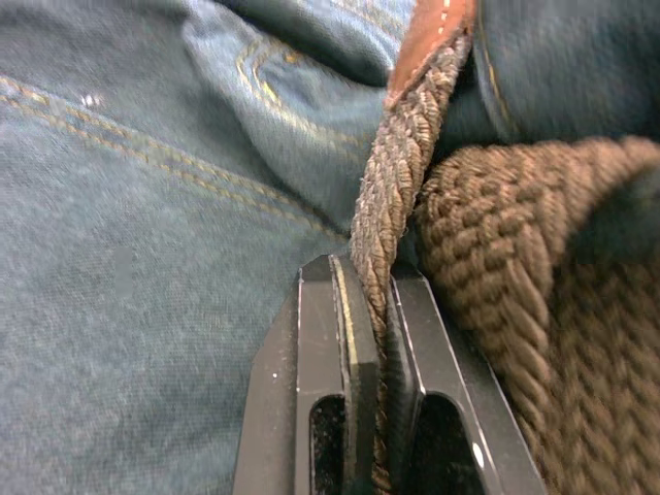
Prompt: Find which of the spot at pixel 434,121 and the spot at pixel 363,31 lies farther from the camera.
Response: spot at pixel 363,31

Prompt: Which one is closer to the lens, the spot at pixel 646,441 or the spot at pixel 17,409, in this image?
Response: spot at pixel 646,441

Prompt: From where the camera sits, does the spot at pixel 305,202 lie nearer than the spot at pixel 332,334?
Response: Nope

Prompt: Distance, the spot at pixel 17,409 to the spot at pixel 305,202 in centimeters?
Response: 8.7

Prompt: How far does the spot at pixel 398,121 lie from the point of view of this shot in centimeters?
Response: 8.2

Prompt: Measure the straight-line distance from the spot at pixel 434,121 to the spot at pixel 646,441. Answer in centimeters.
Response: 6.1

Prompt: The spot at pixel 363,31 from the spot at pixel 398,121, distance in centimeters?
Response: 10.5

